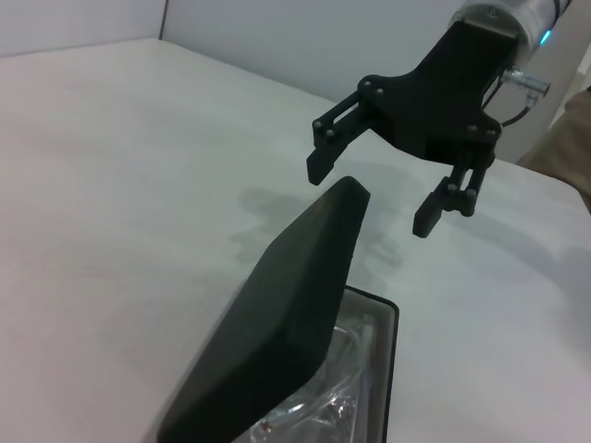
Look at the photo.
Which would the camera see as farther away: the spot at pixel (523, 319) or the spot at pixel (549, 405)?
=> spot at pixel (523, 319)
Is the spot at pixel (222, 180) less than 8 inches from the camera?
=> No.
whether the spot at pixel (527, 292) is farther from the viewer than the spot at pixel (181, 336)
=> Yes.
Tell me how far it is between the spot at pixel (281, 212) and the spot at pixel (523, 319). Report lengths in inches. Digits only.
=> 7.2
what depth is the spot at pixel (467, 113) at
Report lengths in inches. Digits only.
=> 13.0
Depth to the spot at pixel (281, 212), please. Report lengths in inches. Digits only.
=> 17.6
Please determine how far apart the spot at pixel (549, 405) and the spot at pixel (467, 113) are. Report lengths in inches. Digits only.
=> 6.5
